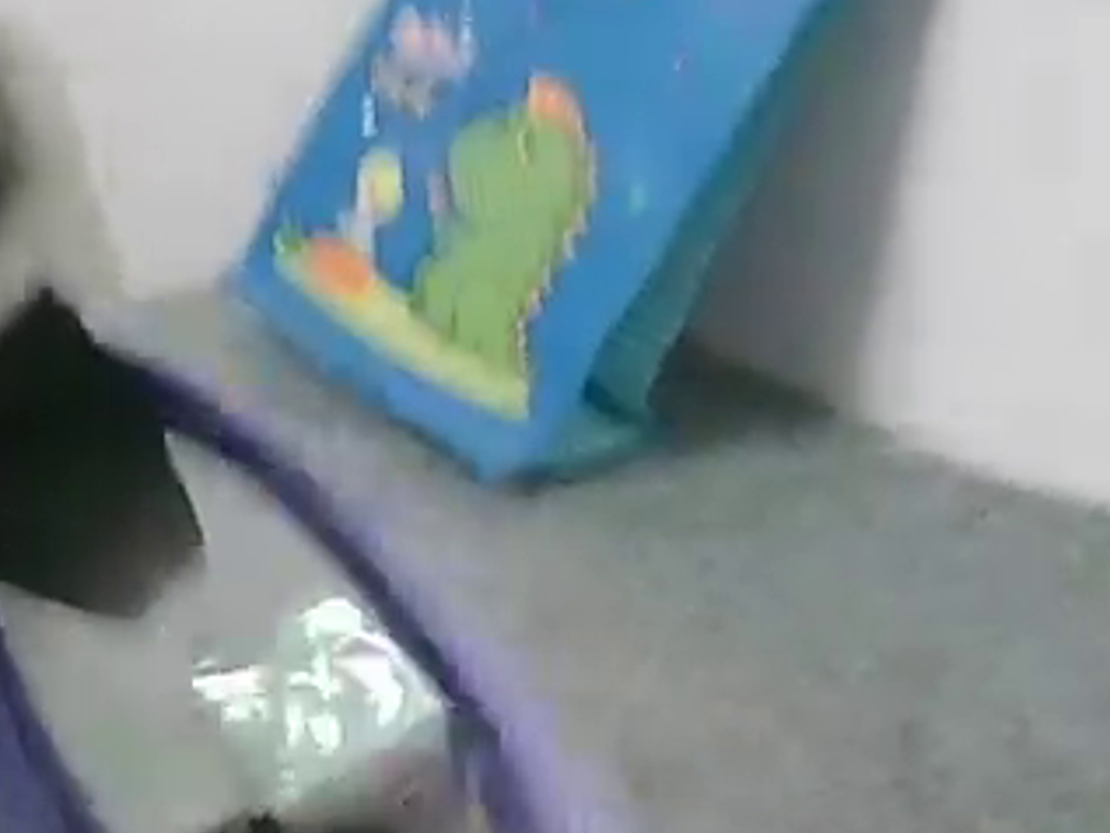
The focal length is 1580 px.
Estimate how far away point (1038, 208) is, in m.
0.506
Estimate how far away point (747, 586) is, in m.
0.473
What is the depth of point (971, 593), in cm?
47.1
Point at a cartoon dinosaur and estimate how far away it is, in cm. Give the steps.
Pixel: (523, 176)
Edges: (462, 353), (553, 80)
Span in the image = √((553 − 462)² + (353 − 80)²) = 288 px
Real span ≈ 9.8 cm
Distance from the camera = focal length × real span ÷ span in the image = 1580 × 9.8 ÷ 288 = 53.8 cm
